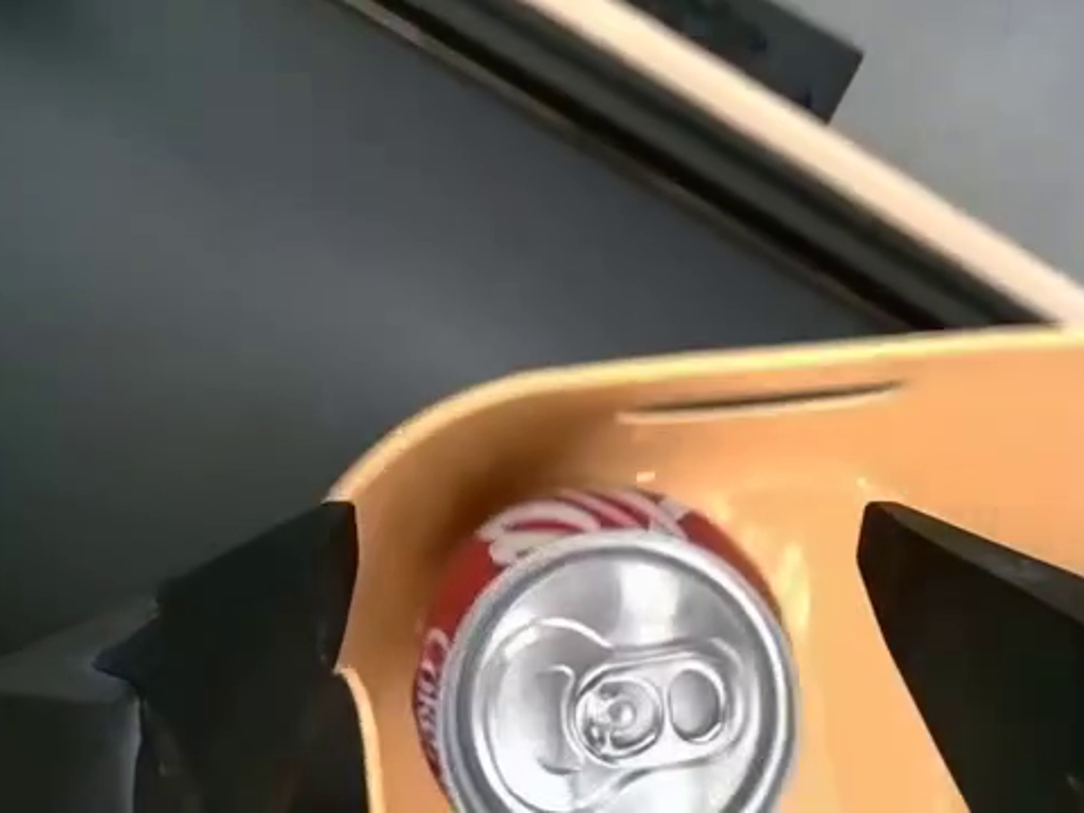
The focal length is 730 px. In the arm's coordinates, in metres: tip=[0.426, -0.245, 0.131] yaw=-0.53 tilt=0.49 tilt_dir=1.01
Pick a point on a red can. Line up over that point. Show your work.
Red can: pixel (601, 669)
Spot straight below the gripper: (564, 515)
Error right in the image ≈ 0.000 m
Error up in the image ≈ -0.021 m
Image right, in the arm's axes = (cos(yaw), sin(yaw)) = (cos(-0.53), sin(-0.53)) = (0.863, -0.506)
Image up, in the arm's axes = (-sin(yaw), cos(yaw)) = (0.506, 0.863)
Move = error right × image right + error up × image up = 0.000 × (0.863, -0.506) + (-0.021) × (0.506, 0.863) = (-0.011, -0.018) m
New position = tip + move = (0.426, -0.245) + (-0.011, -0.018) = (0.415, -0.263) m
Length of the move = √((-0.011)² + (-0.018)²) = 0.021 m
Lined up before moving (within 0.02 m)? 0.021 ≥ 0.02, so no
